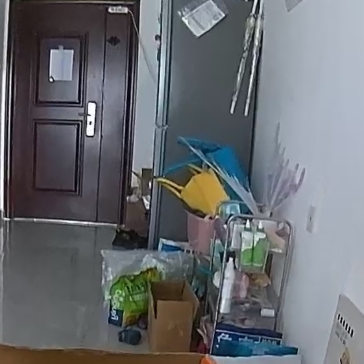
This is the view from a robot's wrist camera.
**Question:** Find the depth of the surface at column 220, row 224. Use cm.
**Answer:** 210.1 cm

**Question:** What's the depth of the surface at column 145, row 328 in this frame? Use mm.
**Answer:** 2368 mm

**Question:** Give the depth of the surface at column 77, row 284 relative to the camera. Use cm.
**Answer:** 305.7 cm

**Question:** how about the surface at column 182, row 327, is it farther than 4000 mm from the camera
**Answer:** No

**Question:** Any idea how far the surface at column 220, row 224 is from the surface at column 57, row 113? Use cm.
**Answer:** 292.8 cm

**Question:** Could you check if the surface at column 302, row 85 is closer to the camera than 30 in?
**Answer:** No

